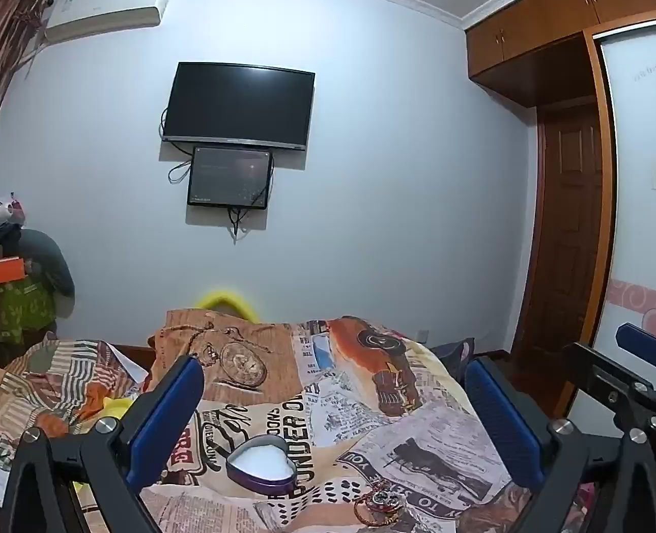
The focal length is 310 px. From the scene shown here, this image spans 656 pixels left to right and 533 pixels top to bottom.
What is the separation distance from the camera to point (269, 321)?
1658 mm

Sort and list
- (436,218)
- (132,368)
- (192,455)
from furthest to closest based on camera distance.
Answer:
(436,218) → (132,368) → (192,455)

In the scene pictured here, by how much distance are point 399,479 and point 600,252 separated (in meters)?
1.224

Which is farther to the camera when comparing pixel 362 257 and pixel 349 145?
pixel 362 257

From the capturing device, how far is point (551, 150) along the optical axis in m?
1.751

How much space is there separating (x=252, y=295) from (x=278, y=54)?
1336 millimetres

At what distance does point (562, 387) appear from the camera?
1.497 meters

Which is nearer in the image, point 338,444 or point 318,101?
point 338,444

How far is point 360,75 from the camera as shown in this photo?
1560 millimetres

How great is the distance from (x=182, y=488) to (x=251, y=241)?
1.342 m

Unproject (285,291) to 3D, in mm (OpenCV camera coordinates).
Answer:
(-228, 132, 1654)

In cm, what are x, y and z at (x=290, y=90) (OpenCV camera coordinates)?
(-19.4, -90.0, 141.9)

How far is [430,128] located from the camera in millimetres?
1720

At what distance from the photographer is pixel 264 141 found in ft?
4.700

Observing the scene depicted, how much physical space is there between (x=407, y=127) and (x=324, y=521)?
186.1cm

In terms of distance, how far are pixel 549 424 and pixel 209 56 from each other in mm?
1872

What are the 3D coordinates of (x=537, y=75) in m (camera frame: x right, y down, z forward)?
(1.316, -1.217, 1.368)

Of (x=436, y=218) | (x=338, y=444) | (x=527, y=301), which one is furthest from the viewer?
(x=527, y=301)

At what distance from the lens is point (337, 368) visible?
0.838 meters

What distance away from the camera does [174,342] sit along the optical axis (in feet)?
2.291

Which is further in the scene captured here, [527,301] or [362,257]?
[527,301]

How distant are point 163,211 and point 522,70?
88.80 inches

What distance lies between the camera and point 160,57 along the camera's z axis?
1253 millimetres
